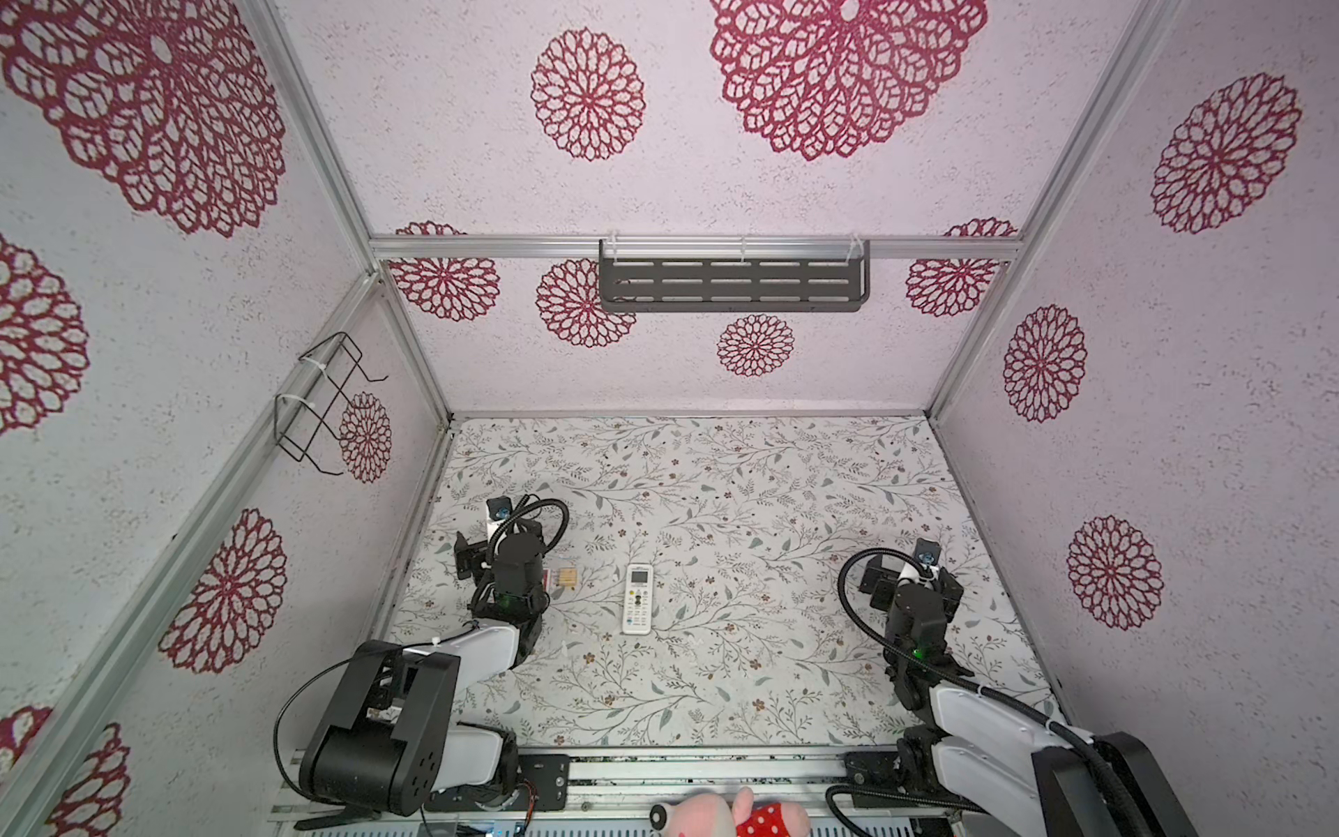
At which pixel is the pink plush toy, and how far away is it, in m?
(700, 814), 0.668 m
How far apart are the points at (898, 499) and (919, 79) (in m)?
0.724
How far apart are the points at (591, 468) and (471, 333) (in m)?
0.382
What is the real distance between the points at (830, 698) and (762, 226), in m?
0.818
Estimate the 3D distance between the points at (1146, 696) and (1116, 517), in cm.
25.5
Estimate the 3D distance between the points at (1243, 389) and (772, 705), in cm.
72.5
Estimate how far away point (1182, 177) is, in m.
0.681
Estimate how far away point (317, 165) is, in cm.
81.8
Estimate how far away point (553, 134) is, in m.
0.820
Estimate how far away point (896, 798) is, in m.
0.733
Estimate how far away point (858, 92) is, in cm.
78.0
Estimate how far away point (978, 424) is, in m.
1.142
